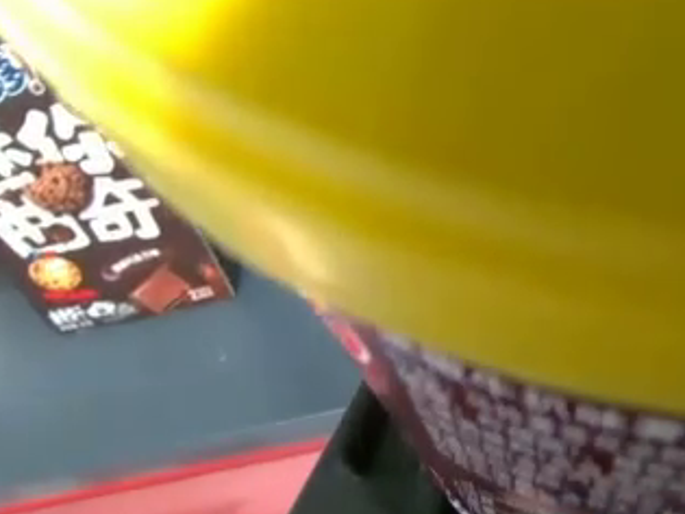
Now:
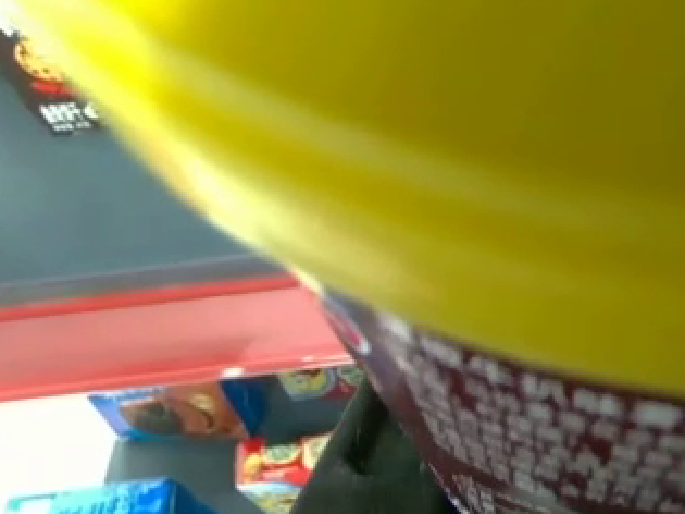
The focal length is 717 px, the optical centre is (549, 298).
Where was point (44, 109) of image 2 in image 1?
[52, 313]
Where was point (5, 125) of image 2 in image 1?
[16, 329]
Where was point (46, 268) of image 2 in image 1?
[54, 461]
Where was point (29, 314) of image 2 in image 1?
[38, 506]
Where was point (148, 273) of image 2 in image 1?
[148, 457]
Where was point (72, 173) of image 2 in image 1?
[77, 368]
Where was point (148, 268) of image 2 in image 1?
[148, 452]
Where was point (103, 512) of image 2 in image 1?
out of view
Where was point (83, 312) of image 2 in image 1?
[88, 499]
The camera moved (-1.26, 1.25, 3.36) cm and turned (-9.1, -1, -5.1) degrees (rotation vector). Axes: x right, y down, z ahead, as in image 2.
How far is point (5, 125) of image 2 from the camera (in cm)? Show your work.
Match in image 1: (16, 329)
Lens distortion: small
Without the rotation = (16, 329) rotated by (9.1, 1, 5.1) degrees = (34, 168)
Disparity in y = 168 − 125 = 43 px
Pixels from centre = 168 − 298 = -130 px
Depth = (focal length × move down − pixels from centre × move ahead) / disparity = (717 × 1.25 − (-130) × 3.36) / 43 = (896.25 − (-436.8)) / 43 = 1333.05 / 43 = 31.0 cm
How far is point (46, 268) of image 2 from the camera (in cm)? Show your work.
Match in image 1: (54, 461)
Lens distortion: small
Without the rotation = (54, 461) rotated by (9.1, 1, 5.1) degrees = (74, 301)
Disparity in y = 301 − 268 = 33 px
Pixels from centre = 301 − 298 = 3 px
Depth = (focal length × move down − pixels from centre × move ahead) / disparity = (717 × 1.25 − 3 × 3.36) / 33 = (896.25 − 10.08) / 33 = 886.17 / 33 = 26.9 cm
